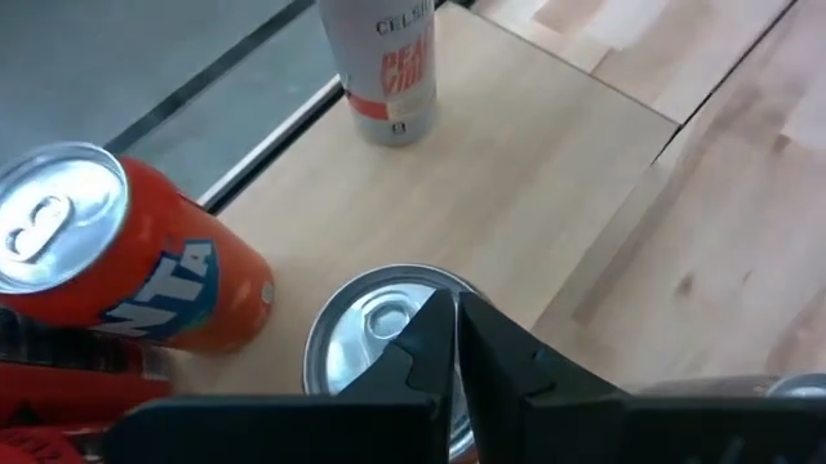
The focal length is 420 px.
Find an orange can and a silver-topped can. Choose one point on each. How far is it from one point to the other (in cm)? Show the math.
Orange can: pixel (127, 266), depth ~ 13.6 cm
Silver-topped can: pixel (380, 31), depth ~ 19.0 cm
Gap in the image plane ~ 12.9 cm
Depth gap = 19.0 - 13.6 = 5.4 cm
Total distance = sqrt(gap in the image plane**2 + depth gap**2) = sqrt(12.9**2 + 5.4**2) = 14.0 cm
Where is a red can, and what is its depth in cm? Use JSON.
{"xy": [79, 374], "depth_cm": 16.6}
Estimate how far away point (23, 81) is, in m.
1.519
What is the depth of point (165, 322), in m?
0.165
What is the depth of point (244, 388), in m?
0.226
